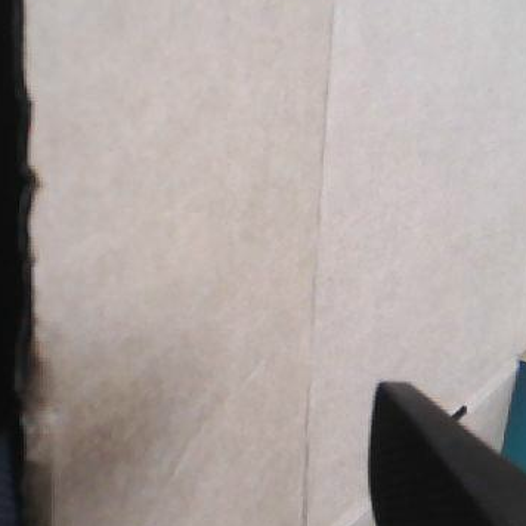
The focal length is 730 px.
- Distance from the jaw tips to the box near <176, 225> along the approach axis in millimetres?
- 17 mm
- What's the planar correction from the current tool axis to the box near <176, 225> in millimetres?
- 5 mm left / 31 mm up
